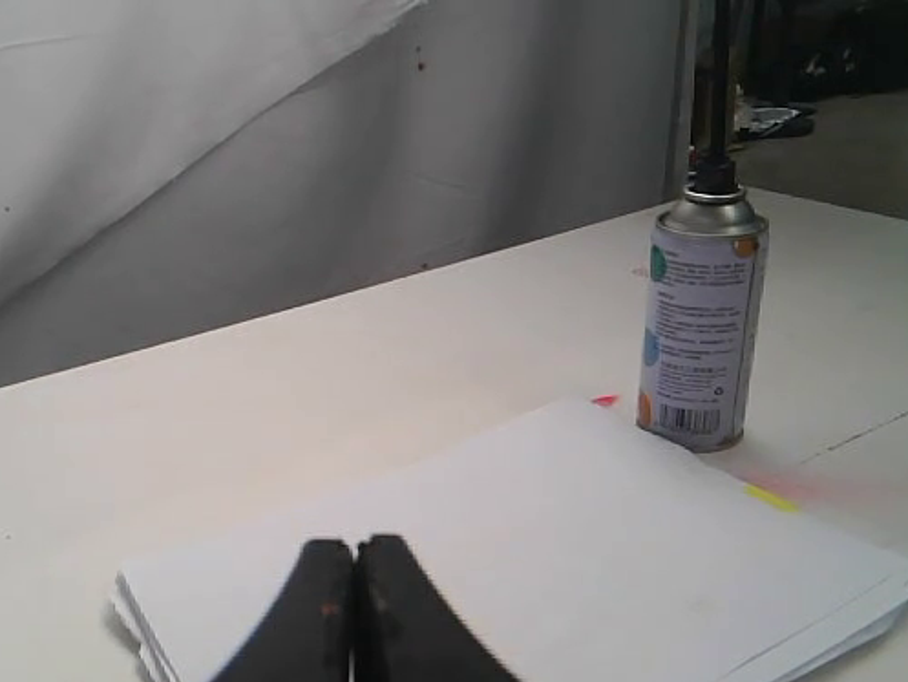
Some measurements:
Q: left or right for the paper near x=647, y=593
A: Right for the paper near x=647, y=593.
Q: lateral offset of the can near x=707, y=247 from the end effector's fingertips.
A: Roughly 19.0 cm to the right.
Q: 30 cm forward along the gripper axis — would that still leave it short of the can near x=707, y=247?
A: Yes.
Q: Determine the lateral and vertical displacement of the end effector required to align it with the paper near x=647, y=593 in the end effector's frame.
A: Move 13.6 cm to the right and 15.6 cm down.
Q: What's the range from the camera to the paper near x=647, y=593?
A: Somewhere near 41.3 cm.
